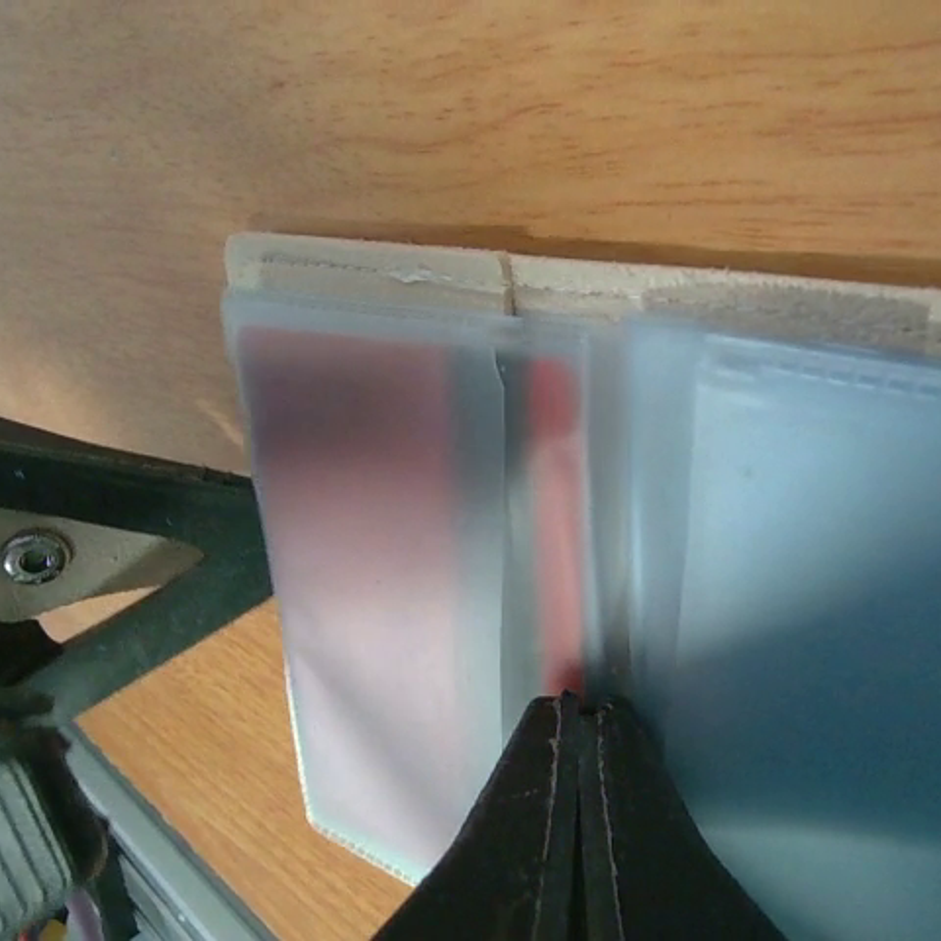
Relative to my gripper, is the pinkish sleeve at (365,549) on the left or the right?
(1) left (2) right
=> 1
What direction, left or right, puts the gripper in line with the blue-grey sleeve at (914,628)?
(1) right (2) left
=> 1
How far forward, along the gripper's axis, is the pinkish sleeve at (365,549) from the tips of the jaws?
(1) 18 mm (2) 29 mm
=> 1
